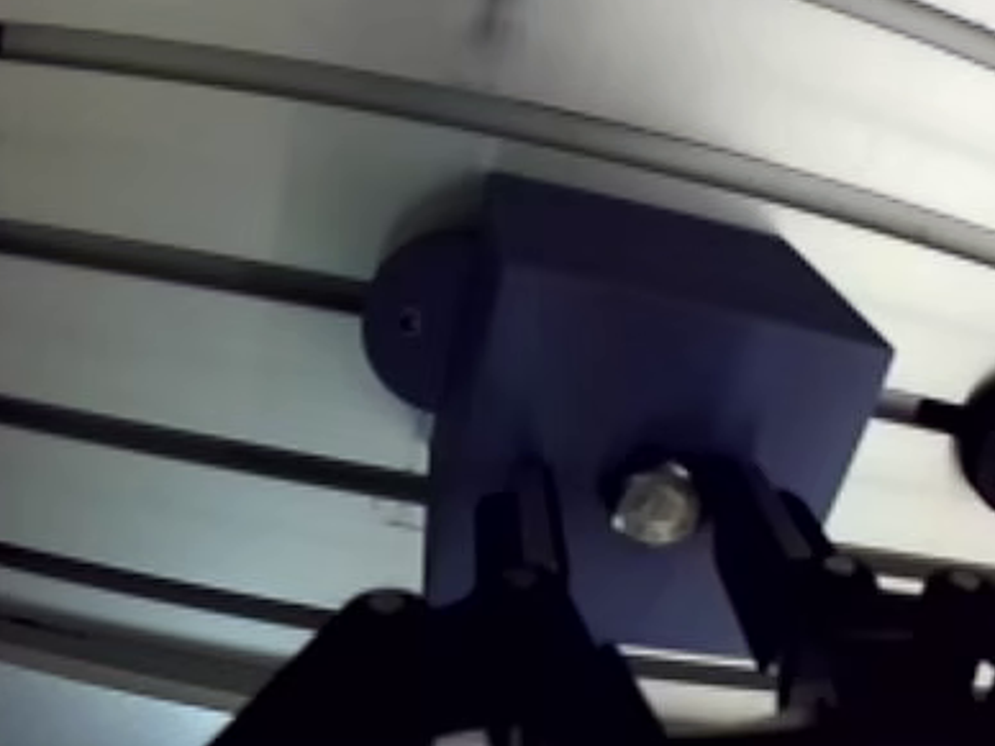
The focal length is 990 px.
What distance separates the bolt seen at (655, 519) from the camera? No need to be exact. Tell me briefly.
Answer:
It's about 17 centimeters away.
